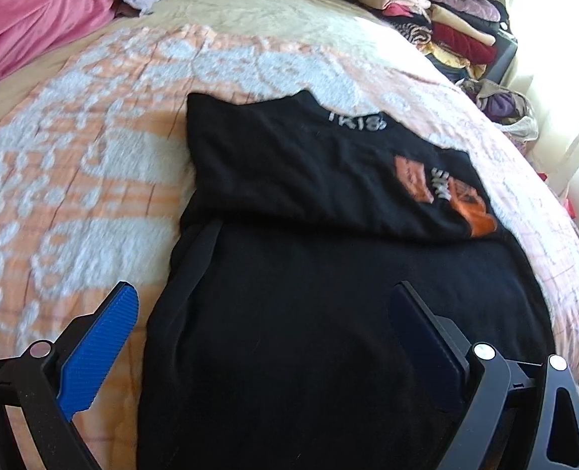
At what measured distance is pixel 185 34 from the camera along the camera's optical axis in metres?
0.460

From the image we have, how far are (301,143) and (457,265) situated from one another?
19.6cm

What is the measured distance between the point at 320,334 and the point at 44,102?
39.9 cm

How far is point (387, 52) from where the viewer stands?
800 millimetres

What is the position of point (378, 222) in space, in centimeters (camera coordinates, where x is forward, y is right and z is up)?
(25.9, 7.7, 1.0)

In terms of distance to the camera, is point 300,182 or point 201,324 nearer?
point 201,324

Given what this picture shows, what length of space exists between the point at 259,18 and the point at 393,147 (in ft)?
2.062

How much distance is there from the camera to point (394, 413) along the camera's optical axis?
0.584 feet

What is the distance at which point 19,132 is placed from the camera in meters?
0.227

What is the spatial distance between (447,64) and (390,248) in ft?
5.774

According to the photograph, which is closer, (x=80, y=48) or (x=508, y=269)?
(x=508, y=269)

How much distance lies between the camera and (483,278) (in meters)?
0.268

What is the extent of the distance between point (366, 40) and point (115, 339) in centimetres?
104.5

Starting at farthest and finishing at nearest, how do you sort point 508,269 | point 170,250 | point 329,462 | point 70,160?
point 508,269 > point 70,160 > point 170,250 > point 329,462

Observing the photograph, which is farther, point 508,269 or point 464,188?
point 464,188

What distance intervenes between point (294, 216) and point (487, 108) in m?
1.624

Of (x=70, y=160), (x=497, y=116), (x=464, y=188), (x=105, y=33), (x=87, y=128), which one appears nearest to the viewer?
(x=70, y=160)

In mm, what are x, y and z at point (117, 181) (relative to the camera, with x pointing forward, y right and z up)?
(235, -148, 44)

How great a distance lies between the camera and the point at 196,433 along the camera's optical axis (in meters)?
0.138

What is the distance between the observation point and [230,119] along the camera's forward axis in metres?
0.280

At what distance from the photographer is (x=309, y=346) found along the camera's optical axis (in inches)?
7.18

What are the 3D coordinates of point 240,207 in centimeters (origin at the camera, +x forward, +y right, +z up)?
(22.1, -3.5, 2.0)

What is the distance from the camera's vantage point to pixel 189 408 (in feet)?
0.466
